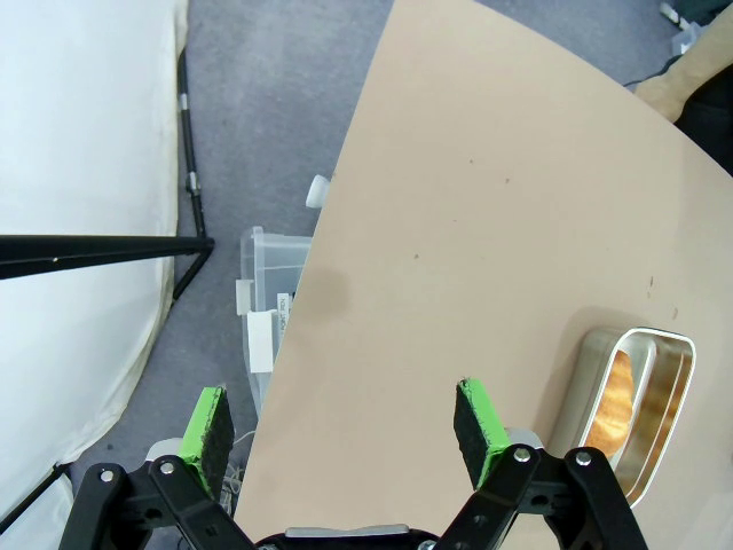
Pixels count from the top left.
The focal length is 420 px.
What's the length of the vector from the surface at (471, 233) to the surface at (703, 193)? ~12 inches
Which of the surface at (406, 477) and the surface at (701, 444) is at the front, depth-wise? the surface at (406, 477)
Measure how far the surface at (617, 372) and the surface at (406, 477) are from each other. ~8 inches
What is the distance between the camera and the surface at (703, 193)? ~14 inches
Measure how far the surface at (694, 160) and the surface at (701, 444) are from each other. ~14 inches
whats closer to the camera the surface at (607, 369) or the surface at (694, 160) the surface at (607, 369)
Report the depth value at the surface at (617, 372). ~12 inches
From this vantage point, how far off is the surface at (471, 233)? ~12 inches
